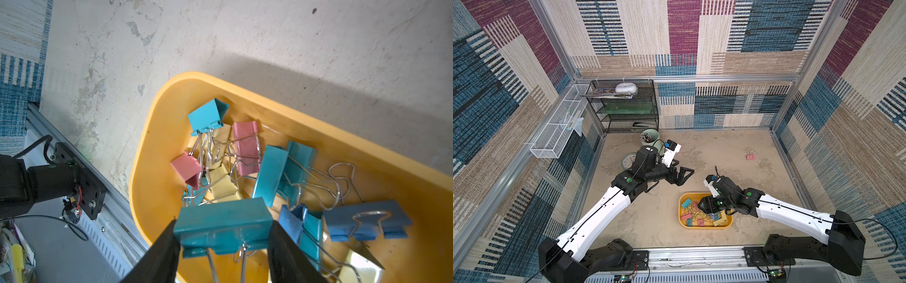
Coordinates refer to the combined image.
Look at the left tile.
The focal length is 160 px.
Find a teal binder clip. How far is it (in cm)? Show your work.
Pixel: (223, 218)
Opposite edges: (174, 235), (272, 222)
Apparent size = √((272 − 174)² + (235 − 222)²) = 99 px
Physical size ≈ 4.9 cm
Distance = focal length × physical size ÷ apparent size = 160 × 4.9 ÷ 99 = 7.9 cm
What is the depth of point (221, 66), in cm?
19.4
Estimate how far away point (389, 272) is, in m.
0.128
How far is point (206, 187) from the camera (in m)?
0.175
